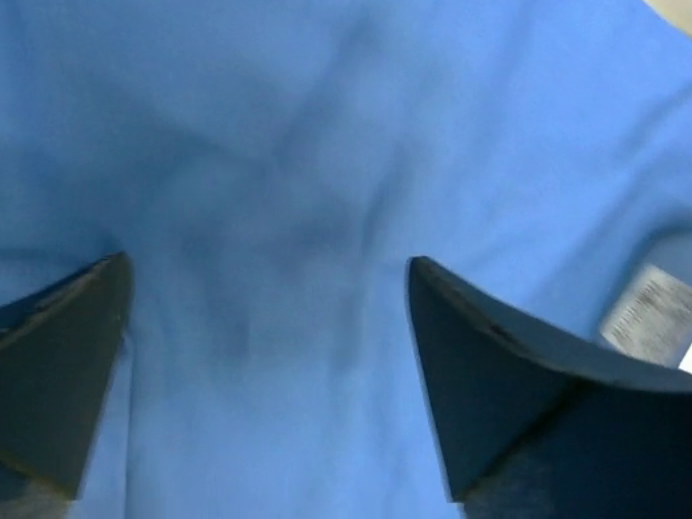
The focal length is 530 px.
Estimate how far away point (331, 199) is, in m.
0.184
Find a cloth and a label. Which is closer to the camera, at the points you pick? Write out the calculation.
Cloth: at (278, 88), depth ≈ 17.0 cm
Label: at (659, 311), depth ≈ 21.9 cm
Compare the depths: 17.0 < 21.9
Answer: cloth
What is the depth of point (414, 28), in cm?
18.0
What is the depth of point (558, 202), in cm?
21.9
